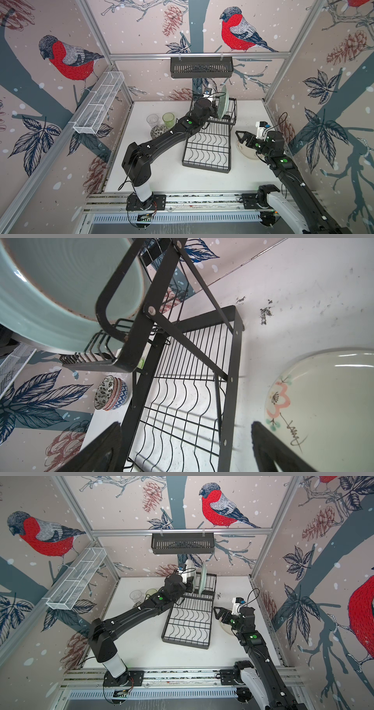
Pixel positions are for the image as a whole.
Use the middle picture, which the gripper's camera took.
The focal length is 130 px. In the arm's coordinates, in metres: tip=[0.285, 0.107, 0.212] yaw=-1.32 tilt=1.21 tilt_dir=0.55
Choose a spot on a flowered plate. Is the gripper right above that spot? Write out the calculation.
Flowered plate: pixel (324, 400)
Where the gripper would land: (257, 443)
Error right in the image ≈ 0.106 m
Error up in the image ≈ 0.044 m
Image right, in the arm's axes = (cos(yaw), sin(yaw)) = (cos(-1.32), sin(-1.32)) = (0.248, -0.969)
Image up, in the arm's axes = (-sin(yaw), cos(yaw)) = (0.969, 0.248)
Move = error right · image right + error up · image up = 0.106 · (0.248, -0.969) + 0.044 · (0.969, 0.248) = (0.069, -0.092) m
Goal = tip + move = (0.285, 0.107) + (0.069, -0.092) = (0.354, 0.015) m
Distance to move = √(0.069² + (-0.092)²) = 0.115 m
Lined up (within 0.02 m)? 0.115 ≥ 0.02, so no
